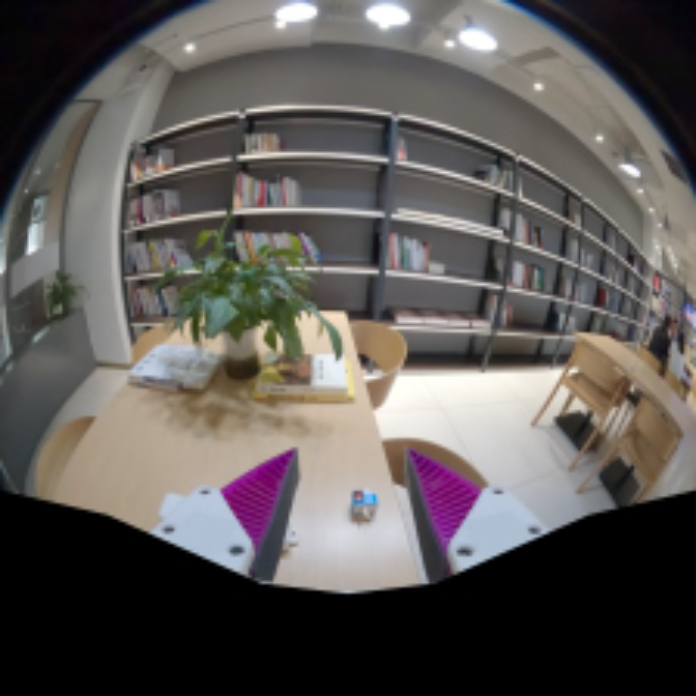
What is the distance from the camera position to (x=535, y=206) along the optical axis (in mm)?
1661

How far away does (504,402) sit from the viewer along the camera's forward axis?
1.88 m

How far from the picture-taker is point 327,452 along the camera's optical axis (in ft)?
1.53

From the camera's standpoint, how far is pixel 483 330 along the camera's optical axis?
216.1cm

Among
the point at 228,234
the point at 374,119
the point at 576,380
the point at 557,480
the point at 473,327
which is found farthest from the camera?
the point at 473,327

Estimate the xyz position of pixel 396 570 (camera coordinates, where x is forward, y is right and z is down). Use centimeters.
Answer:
(26.1, 6.3, 29.5)

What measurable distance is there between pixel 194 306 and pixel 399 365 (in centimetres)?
60.9

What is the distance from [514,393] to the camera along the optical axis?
2003 millimetres

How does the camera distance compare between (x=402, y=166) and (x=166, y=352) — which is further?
(x=402, y=166)

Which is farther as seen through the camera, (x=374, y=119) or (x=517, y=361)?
(x=517, y=361)

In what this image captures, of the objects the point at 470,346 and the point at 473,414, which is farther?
the point at 470,346

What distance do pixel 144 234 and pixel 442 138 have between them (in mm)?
2695

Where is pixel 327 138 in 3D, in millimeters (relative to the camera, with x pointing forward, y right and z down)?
(1631, -161, -1612)

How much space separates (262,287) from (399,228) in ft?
6.02

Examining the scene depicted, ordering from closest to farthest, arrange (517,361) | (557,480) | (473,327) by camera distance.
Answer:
1. (557,480)
2. (473,327)
3. (517,361)

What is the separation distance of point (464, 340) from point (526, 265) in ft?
3.25

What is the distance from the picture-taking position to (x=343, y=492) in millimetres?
387

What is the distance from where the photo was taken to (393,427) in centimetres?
162.3

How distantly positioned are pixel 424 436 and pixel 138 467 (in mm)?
1504

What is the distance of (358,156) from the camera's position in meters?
1.50

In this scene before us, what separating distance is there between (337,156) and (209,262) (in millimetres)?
1519

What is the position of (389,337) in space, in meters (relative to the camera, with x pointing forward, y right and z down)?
(1.071, 0.164, -0.040)

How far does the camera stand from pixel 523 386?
210.3 centimetres
